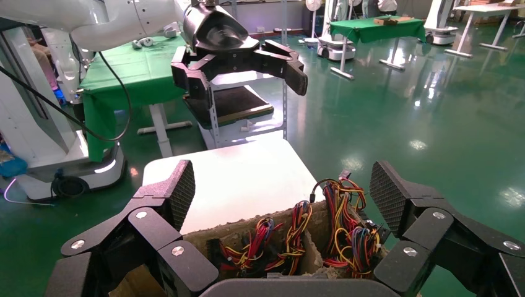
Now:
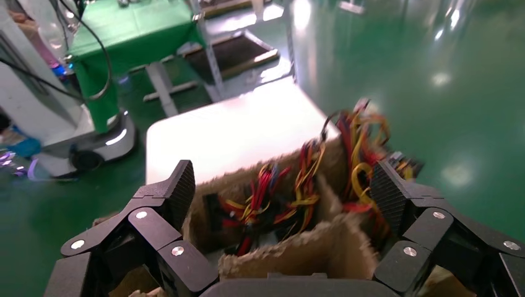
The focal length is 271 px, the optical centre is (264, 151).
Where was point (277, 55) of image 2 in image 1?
[271, 108]
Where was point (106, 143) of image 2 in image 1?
[95, 172]
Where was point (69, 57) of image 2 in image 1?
[80, 90]
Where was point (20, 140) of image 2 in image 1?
[6, 159]
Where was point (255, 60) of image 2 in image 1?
[251, 110]
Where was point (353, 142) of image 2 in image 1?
[336, 207]
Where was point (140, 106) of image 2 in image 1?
[133, 138]
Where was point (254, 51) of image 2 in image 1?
[251, 102]
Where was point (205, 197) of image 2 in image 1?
[208, 242]
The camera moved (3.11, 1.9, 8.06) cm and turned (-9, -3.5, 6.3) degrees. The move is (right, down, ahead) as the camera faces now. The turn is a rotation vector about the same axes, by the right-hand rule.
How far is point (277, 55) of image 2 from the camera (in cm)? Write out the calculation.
Match in image 1: (271, 108)
Lens distortion: small
With the camera's turn undone = (271, 108) rotated by (9, 3.5, -6.3) degrees = (281, 61)
Shift in y = 61 - 55 = 6 px, too small to triangulate
Depth ≈ 179.8 cm
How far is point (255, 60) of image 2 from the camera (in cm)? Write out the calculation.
Match in image 1: (251, 110)
Lens distortion: small
With the camera's turn undone = (251, 110) rotated by (9, 3.5, -6.3) degrees = (260, 66)
Shift in y = 66 - 60 = 6 px, too small to triangulate
Depth ≈ 176.3 cm
